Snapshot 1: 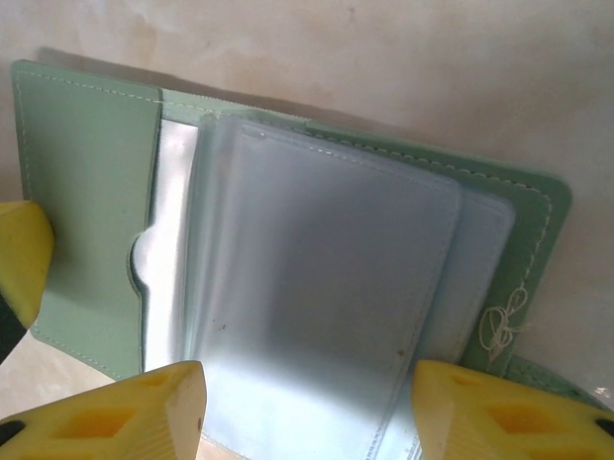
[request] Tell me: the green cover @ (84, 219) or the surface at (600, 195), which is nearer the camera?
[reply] I'd say the surface at (600, 195).
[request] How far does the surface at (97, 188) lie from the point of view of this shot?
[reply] It's roughly 122 millimetres from the lens.
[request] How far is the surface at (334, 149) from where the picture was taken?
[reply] Around 91 millimetres.
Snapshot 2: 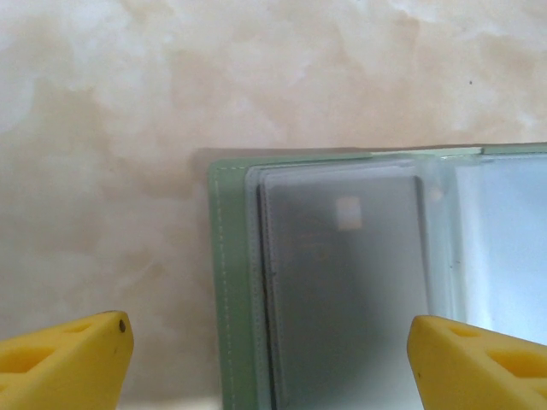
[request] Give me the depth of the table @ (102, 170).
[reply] About 117 millimetres from the camera.
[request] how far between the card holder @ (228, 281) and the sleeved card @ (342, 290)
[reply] I get 40 millimetres.
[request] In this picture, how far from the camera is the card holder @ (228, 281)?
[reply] Somewhere near 119 millimetres.
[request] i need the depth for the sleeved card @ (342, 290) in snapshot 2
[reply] Depth: 119 millimetres.
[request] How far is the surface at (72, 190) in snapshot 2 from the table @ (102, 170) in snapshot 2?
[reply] It's about 12 millimetres.
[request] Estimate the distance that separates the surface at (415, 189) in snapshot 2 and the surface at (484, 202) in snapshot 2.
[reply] Just about 26 millimetres.
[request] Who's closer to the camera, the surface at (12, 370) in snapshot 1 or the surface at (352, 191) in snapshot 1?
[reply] I'd say the surface at (352, 191) in snapshot 1.
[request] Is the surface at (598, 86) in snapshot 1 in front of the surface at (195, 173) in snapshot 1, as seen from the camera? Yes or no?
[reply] Yes.
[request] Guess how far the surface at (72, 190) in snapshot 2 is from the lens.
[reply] It's 116 millimetres away.
